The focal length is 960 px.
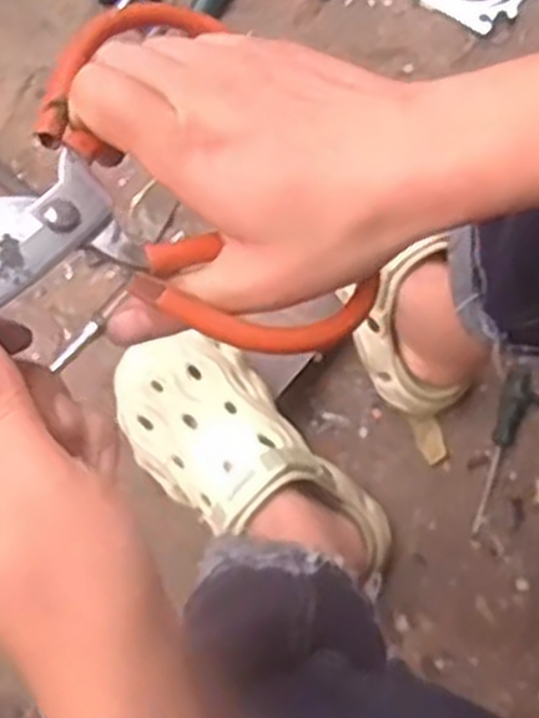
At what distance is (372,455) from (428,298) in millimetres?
173

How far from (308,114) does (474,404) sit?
0.562 m

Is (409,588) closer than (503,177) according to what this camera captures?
No

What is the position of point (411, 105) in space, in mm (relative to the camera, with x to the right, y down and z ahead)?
(48, -87, 320)

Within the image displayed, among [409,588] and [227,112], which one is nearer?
[227,112]

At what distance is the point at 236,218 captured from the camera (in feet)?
1.065

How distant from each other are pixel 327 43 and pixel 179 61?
1.894 feet

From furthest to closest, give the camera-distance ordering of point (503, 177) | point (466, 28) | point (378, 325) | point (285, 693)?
point (466, 28) → point (378, 325) → point (285, 693) → point (503, 177)

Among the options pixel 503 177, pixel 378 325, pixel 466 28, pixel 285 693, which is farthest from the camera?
pixel 466 28

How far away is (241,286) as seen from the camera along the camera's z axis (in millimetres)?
329

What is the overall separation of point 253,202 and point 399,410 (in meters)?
0.518

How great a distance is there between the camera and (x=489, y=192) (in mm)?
313

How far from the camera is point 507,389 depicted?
2.699 ft

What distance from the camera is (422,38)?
877mm

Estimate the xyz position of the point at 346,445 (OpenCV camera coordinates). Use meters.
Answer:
(0.066, 0.073, 0.841)

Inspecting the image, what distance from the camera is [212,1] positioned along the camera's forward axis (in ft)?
2.920

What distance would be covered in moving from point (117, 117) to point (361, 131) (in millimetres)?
83

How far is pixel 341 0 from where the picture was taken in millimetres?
888

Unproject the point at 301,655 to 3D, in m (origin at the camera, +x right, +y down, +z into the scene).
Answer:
(0.013, 0.113, 0.390)

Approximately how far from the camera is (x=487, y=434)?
83.0 cm

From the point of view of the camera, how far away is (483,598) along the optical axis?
0.801 meters

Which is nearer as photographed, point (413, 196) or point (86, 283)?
point (413, 196)
